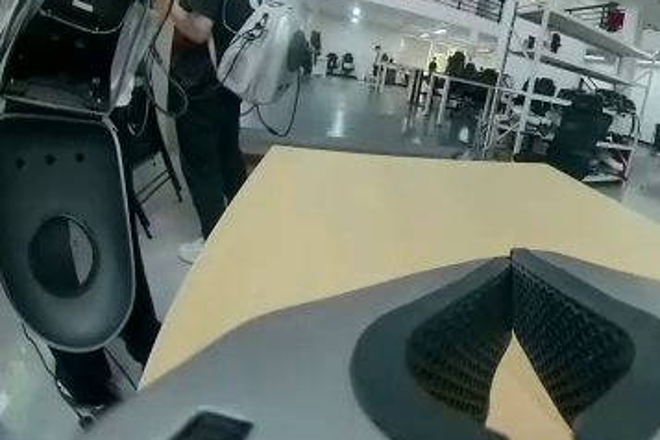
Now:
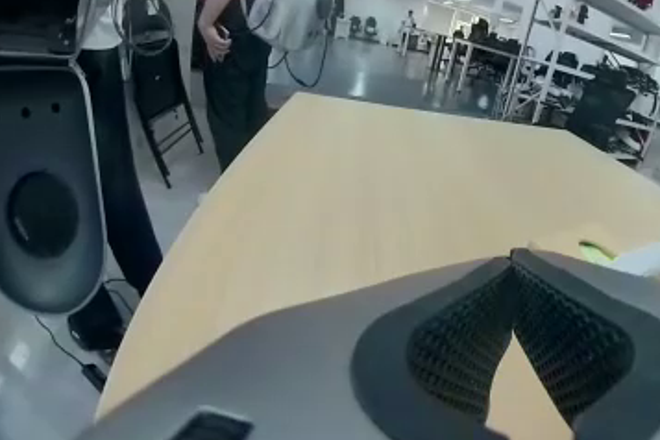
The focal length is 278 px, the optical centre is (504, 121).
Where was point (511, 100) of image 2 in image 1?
[491, 132]
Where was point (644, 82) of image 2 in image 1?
[620, 103]
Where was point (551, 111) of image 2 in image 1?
[532, 140]
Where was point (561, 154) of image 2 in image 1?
[541, 190]
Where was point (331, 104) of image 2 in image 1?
[312, 154]
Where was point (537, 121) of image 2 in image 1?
[518, 151]
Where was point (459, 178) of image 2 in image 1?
[440, 229]
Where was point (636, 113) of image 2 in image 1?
[616, 134]
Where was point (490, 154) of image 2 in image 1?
[470, 198]
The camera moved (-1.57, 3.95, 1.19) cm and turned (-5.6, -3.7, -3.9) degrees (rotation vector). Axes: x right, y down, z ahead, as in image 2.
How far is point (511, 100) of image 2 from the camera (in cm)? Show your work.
Same point in image 1: (491, 132)
Lens distortion: small
With the camera's turn undone = (491, 132) rotated by (5.6, 3.7, 3.9) degrees = (509, 105)
Disparity in y = 105 − 100 = 5 px, too small to triangulate
Depth by eye ≈ 292.9 cm
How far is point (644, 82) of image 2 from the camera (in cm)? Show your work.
Same point in image 1: (620, 103)
Lens distortion: too large to triangulate
Depth by eye ≈ 307.5 cm
